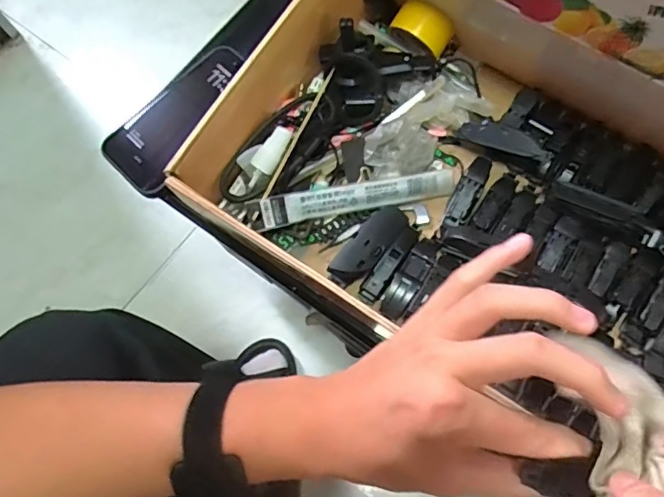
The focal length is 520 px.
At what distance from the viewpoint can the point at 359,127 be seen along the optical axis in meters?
0.442

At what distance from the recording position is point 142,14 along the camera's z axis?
1.145 m

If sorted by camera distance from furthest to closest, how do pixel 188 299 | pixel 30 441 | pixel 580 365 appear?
pixel 188 299 > pixel 30 441 > pixel 580 365

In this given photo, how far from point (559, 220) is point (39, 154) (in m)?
0.996

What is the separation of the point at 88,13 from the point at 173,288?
67.8cm

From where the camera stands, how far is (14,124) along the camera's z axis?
1068mm

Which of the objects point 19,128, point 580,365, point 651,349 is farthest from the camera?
point 19,128

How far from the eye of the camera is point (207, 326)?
2.967ft

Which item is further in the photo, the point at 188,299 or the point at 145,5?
the point at 145,5

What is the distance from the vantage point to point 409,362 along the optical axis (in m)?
0.245

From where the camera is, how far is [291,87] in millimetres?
450

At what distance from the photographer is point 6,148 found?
105.7 cm

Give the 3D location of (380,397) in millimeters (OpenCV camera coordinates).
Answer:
(23, 71, 245)

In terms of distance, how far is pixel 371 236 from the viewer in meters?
0.417

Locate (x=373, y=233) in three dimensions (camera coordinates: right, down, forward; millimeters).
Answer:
(34, -12, 418)

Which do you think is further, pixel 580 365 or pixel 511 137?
pixel 511 137

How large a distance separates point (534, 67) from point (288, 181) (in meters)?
0.259

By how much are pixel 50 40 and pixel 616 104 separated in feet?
3.724

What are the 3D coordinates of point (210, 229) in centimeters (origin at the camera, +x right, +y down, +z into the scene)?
(-11.0, -1.7, 48.2)

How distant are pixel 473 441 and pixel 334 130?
0.293 m

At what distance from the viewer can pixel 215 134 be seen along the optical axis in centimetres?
40.2

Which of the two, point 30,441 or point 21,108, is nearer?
point 30,441

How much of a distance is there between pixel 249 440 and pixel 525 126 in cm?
35.1
